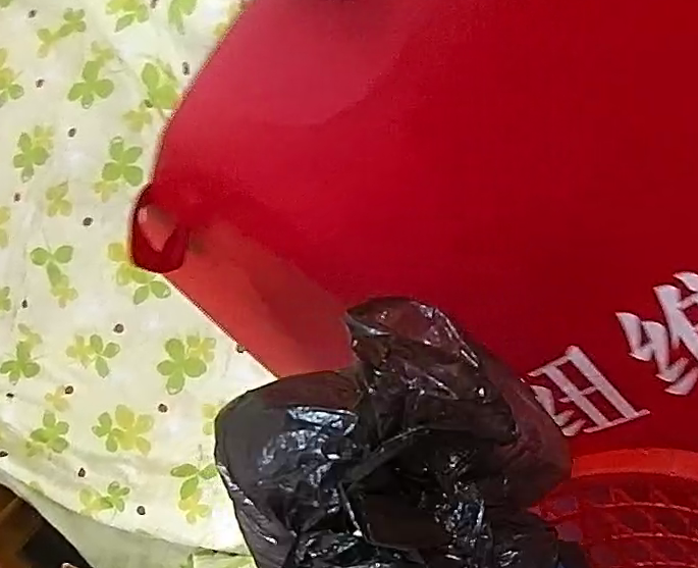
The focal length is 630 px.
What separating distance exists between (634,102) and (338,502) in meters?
0.10

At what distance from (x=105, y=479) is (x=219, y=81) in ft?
3.69

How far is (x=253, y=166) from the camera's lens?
6.32 inches

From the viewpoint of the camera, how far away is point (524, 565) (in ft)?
0.33

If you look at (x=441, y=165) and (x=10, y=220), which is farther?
(x=10, y=220)

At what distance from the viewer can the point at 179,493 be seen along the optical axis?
1040 millimetres

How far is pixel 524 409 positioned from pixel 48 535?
4.608 ft

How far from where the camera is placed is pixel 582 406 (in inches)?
6.63

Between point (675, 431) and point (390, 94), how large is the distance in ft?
0.40

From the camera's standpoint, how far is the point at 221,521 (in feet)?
3.23

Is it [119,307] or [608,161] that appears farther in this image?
[119,307]

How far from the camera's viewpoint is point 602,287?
142 millimetres

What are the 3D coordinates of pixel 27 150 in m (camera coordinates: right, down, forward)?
(-0.656, -0.291, 1.131)

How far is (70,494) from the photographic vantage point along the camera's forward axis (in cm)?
108.7

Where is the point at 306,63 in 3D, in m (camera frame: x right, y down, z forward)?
(-0.011, -0.050, 0.136)

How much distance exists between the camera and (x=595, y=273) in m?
0.14

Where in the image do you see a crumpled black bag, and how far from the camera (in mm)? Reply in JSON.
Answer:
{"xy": [417, 547], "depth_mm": 100}
